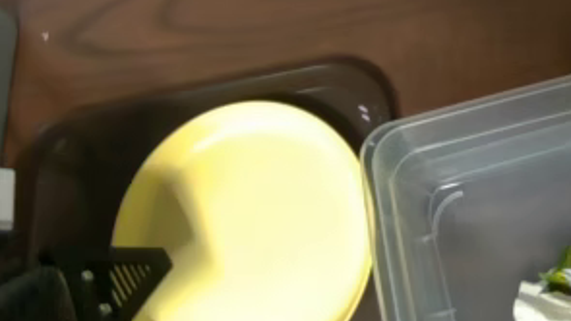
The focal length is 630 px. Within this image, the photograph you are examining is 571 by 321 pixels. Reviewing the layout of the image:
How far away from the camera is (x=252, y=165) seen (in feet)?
1.49

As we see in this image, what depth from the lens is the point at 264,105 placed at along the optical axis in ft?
1.47

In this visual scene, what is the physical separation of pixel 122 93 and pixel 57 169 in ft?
0.25

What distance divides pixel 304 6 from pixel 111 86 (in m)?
0.17

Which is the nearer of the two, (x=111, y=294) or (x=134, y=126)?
(x=111, y=294)

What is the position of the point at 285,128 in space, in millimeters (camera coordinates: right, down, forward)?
(1, -23, 448)

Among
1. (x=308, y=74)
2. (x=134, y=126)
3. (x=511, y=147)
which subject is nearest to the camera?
(x=511, y=147)

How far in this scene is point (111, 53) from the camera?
53.7 cm

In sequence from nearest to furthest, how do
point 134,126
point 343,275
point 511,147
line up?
point 511,147
point 343,275
point 134,126

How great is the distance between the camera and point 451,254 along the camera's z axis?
381mm

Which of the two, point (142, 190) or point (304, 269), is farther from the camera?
point (142, 190)

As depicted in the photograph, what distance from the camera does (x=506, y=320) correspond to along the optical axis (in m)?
0.36

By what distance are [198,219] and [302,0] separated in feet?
0.59

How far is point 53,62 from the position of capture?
1.827ft

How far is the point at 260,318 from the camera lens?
1.381ft

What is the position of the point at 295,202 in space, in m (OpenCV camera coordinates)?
(0.008, 0.027, 0.432)

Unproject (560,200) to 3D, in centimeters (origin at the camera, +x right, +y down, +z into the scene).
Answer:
(16.5, 2.4, 36.3)

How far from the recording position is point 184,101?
0.49 meters

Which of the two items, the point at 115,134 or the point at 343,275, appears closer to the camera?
the point at 343,275

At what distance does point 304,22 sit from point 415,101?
0.364 ft

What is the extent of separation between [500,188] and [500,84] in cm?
7.2

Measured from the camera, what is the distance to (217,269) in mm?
442

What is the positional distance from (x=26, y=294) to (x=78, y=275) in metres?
0.28
